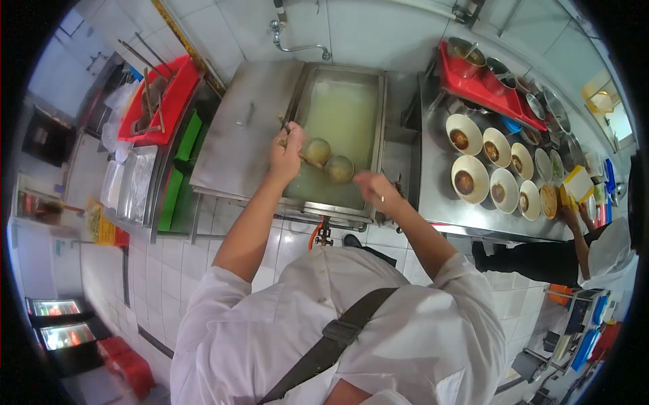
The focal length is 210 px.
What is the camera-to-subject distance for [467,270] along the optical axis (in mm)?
317

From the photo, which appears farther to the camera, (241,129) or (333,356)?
(241,129)

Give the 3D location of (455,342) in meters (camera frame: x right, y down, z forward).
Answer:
(0.136, 0.148, 0.151)

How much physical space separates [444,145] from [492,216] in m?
0.31

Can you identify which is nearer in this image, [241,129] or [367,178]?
[367,178]

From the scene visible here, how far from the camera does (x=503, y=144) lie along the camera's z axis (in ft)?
1.76

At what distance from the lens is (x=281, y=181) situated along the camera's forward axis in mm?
392

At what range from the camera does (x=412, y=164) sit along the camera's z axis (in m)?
0.74

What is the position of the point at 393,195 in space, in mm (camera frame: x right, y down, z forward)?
(157, -16, 475)

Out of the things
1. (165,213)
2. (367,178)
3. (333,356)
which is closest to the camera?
(333,356)

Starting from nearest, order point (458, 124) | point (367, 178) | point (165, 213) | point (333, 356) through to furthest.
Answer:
point (333, 356) < point (367, 178) < point (458, 124) < point (165, 213)

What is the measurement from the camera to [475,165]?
556mm

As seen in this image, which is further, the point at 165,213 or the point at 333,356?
the point at 165,213

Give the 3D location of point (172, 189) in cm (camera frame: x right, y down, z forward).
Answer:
(-83.2, -6.9, 89.4)

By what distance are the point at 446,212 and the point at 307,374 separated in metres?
0.61

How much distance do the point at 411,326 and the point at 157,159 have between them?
1008 millimetres

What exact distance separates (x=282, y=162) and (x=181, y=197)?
91.4cm

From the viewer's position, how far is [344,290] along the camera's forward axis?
27.9 centimetres

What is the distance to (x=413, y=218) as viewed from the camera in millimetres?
441

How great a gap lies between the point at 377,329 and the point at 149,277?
2230 mm

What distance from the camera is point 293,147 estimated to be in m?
0.38

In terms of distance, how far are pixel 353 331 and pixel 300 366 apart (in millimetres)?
66

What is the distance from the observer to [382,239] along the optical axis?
51.96 inches
